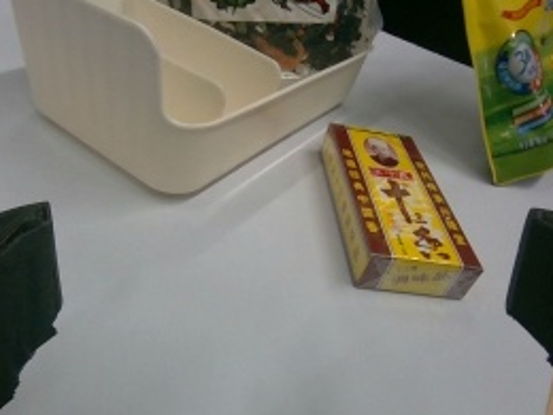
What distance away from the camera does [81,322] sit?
0.178 metres

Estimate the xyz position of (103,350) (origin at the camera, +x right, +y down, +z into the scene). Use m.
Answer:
(-0.066, 0.055, 0.171)

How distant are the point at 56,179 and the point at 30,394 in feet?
0.394

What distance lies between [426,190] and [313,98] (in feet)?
0.319

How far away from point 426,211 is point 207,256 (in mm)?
119

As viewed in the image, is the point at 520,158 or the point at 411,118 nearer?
the point at 520,158

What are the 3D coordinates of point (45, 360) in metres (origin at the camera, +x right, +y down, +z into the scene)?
(-0.085, 0.056, 0.162)

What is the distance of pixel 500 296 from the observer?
0.252 m

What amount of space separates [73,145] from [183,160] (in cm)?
8.2

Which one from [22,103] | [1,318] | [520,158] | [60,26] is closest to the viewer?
[1,318]

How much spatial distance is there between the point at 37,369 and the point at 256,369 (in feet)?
0.267

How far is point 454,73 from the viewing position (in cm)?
51.5

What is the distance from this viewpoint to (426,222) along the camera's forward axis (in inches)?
9.66

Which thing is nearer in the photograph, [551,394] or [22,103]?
[551,394]

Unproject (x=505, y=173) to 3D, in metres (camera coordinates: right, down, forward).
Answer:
(0.161, -0.024, 0.340)

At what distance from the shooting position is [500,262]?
275 millimetres

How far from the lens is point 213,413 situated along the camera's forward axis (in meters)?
0.164

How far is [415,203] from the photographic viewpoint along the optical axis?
0.842 feet

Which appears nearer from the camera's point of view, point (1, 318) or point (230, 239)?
point (1, 318)

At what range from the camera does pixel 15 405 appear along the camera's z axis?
0.148m

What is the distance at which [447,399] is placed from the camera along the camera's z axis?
0.195m

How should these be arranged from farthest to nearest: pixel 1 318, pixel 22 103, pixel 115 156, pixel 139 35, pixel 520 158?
pixel 520 158, pixel 22 103, pixel 115 156, pixel 139 35, pixel 1 318

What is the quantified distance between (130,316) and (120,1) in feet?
0.710
